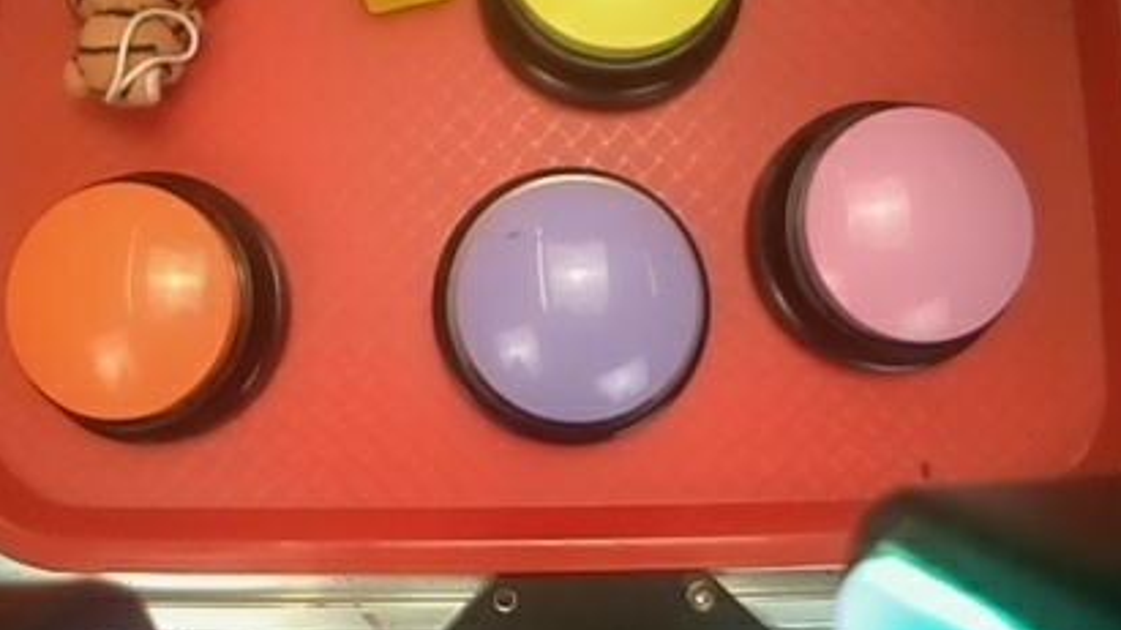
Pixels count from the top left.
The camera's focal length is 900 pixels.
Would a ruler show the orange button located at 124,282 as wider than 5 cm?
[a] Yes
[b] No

[a] Yes

